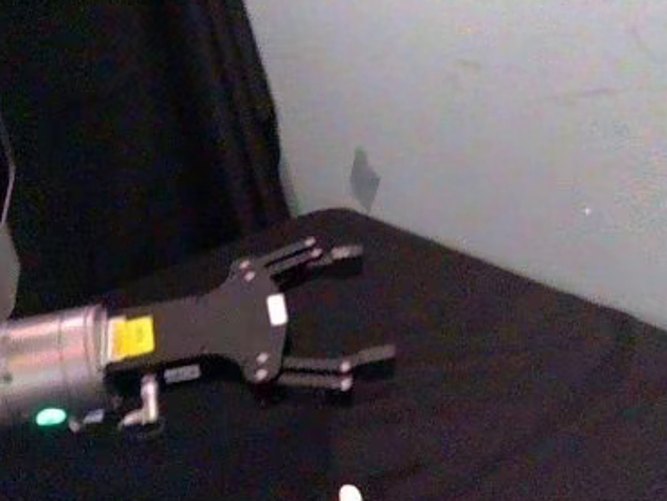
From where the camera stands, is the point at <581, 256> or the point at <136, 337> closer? point at <136, 337>
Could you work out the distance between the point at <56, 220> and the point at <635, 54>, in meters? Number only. 0.722
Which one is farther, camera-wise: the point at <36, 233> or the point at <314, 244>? point at <36, 233>
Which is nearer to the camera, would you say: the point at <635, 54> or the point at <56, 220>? point at <635, 54>
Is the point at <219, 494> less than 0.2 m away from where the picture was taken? Nope
